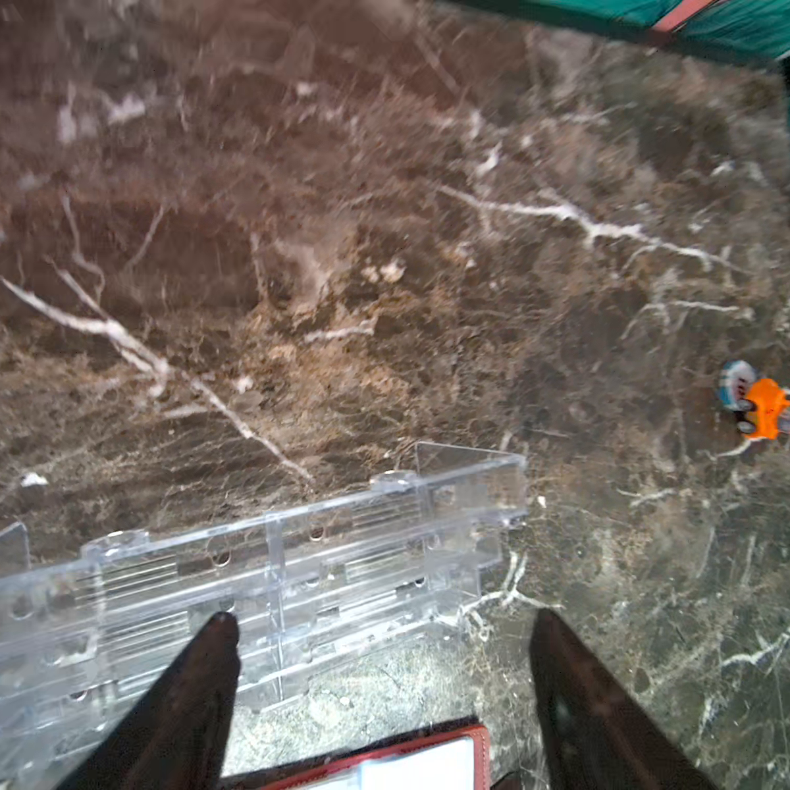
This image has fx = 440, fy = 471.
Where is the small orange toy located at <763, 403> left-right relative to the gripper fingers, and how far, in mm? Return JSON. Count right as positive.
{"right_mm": 310}
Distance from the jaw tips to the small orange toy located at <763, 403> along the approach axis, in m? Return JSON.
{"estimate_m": 0.251}
